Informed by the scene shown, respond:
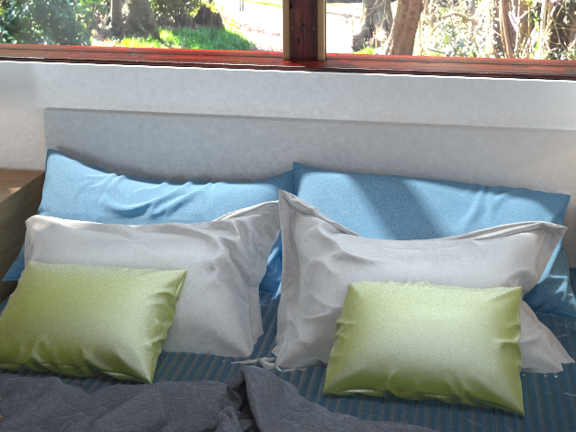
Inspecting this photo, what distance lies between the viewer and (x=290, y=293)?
7.56 feet

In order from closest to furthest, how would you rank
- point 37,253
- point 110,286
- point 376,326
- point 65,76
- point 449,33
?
point 376,326 → point 110,286 → point 37,253 → point 449,33 → point 65,76

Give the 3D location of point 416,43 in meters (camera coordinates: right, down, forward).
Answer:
(0.43, -0.58, 2.65)

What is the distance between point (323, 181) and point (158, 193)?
530mm

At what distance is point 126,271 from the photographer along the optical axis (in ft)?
7.40

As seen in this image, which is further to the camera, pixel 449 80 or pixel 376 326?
pixel 449 80

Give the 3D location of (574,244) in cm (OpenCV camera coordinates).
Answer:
(93, 9, 262)

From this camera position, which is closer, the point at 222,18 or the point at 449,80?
the point at 449,80

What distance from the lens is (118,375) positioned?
212 cm

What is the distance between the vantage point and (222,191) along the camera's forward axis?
8.55 ft

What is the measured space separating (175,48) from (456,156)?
1.06m

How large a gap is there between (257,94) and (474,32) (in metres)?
0.76

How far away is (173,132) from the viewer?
2767 millimetres

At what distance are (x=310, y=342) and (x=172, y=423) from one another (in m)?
0.49

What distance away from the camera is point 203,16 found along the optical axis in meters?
2.77

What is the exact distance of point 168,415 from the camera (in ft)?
5.87

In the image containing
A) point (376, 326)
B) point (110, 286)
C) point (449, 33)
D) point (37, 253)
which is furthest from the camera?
point (449, 33)

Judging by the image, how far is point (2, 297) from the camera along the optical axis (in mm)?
2774

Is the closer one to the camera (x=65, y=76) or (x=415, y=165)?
(x=415, y=165)

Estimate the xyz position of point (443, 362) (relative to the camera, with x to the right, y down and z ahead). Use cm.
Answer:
(36, 34, 196)

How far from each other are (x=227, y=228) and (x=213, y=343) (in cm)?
33

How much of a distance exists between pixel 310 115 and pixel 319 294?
73 cm

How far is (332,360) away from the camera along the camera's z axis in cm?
207
